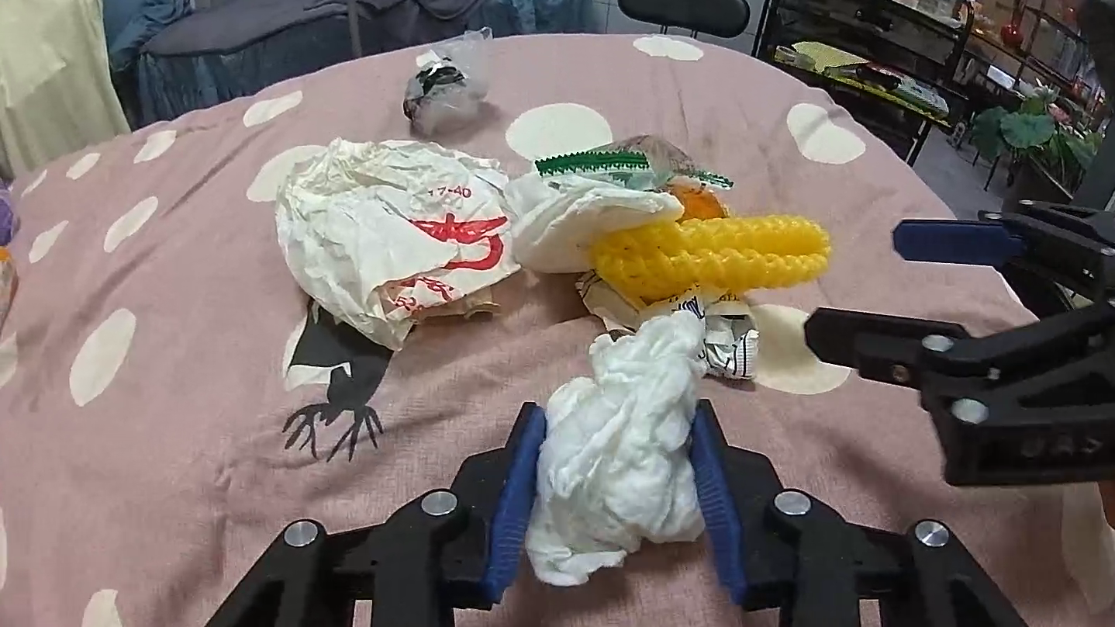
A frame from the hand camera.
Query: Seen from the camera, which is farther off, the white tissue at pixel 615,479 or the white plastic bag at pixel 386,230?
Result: The white plastic bag.
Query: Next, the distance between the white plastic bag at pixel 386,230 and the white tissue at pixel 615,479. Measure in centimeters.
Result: ~13.6 centimetres.
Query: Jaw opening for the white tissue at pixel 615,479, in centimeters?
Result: ~3.4 centimetres.
